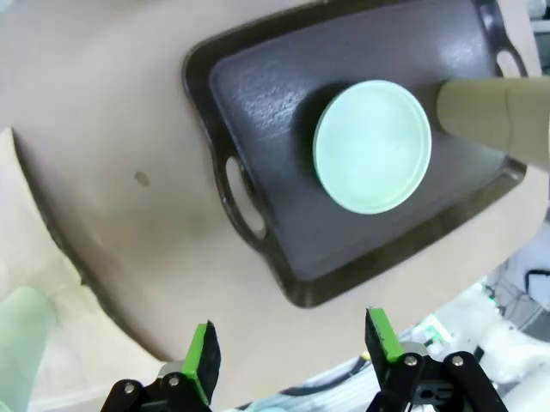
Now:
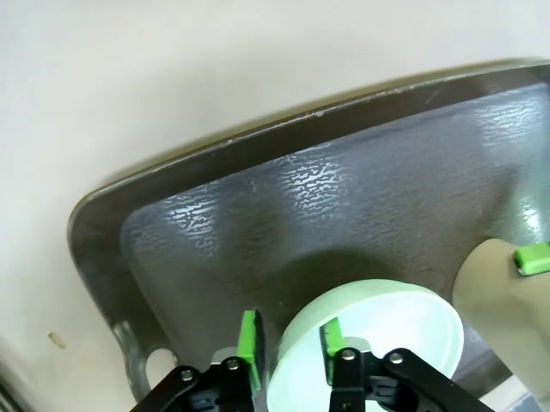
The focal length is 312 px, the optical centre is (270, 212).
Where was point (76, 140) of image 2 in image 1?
[185, 18]
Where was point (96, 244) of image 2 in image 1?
[196, 79]
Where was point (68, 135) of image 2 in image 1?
[179, 16]
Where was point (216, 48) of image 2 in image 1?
out of view
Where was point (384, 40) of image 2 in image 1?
out of view
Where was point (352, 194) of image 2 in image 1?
[348, 51]
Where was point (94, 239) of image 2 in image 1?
[195, 76]
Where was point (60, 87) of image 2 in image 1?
out of view
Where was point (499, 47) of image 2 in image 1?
out of view
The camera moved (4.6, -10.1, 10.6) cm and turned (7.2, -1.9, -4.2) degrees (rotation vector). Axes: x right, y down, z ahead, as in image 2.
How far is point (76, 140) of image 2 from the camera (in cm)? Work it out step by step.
In image 1: (185, 18)
Lens distortion: too large to triangulate
Depth by eye: about 13.5 cm
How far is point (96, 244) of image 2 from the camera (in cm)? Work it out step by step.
In image 1: (196, 79)
Lens distortion: too large to triangulate
Depth by eye: about 14.8 cm
